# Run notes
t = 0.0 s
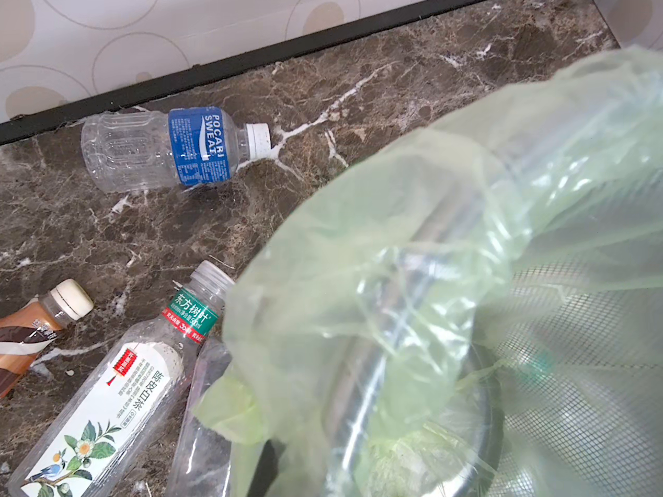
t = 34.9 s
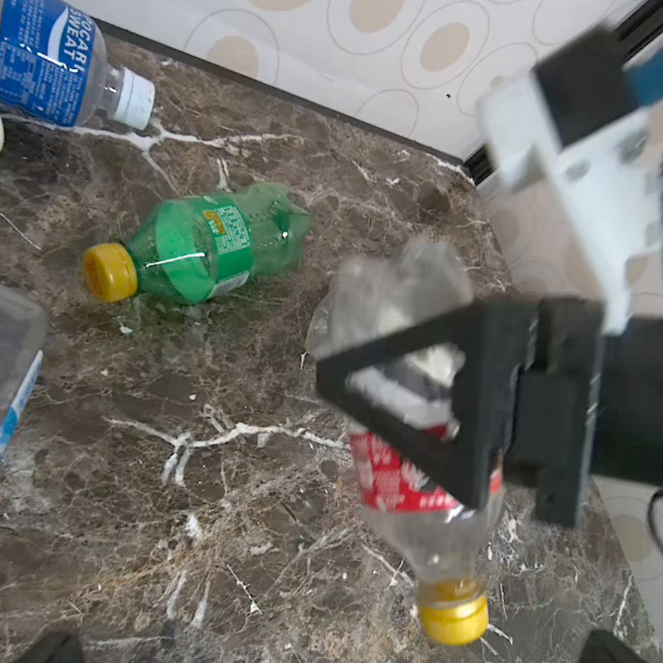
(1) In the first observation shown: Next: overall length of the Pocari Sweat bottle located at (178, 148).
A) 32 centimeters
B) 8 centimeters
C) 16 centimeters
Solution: C) 16 centimeters
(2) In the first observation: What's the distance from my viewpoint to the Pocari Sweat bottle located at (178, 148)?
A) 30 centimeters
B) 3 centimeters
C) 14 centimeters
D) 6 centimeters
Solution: A) 30 centimeters
